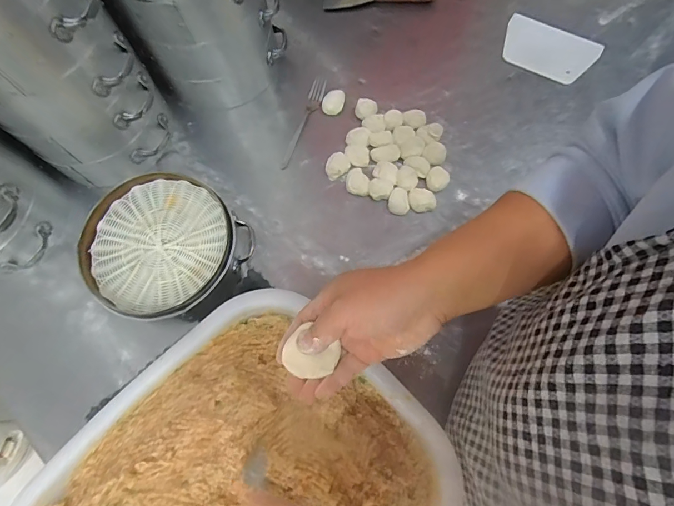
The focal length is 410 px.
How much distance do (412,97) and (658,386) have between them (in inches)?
21.78

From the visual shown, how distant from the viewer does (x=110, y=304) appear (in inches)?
19.69

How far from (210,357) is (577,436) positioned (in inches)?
12.70

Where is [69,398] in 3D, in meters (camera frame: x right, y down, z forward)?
(-0.352, 0.192, 0.536)

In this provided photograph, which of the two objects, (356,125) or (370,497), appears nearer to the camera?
(370,497)

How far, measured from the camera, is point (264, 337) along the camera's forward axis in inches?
16.39

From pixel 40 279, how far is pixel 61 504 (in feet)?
1.104

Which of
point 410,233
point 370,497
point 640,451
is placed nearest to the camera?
point 640,451

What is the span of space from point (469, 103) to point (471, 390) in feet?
1.469

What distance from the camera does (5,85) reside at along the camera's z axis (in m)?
0.424

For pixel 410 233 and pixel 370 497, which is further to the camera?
pixel 410 233

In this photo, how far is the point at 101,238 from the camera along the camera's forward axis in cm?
53.4

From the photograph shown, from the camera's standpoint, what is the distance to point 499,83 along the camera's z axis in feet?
2.122

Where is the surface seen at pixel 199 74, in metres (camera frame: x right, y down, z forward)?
(-0.199, -0.259, 0.590)

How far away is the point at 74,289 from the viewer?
58.4 cm

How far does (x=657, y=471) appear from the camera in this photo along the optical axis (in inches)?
6.71

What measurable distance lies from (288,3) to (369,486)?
73.7cm

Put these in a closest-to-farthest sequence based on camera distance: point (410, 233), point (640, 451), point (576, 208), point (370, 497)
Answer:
1. point (640, 451)
2. point (576, 208)
3. point (370, 497)
4. point (410, 233)

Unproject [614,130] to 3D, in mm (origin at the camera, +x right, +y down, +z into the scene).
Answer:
(202, -89, 295)

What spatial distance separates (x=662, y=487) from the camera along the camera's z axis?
168mm

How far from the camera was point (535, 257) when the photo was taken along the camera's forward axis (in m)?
0.301

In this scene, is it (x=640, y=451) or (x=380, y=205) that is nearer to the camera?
(x=640, y=451)
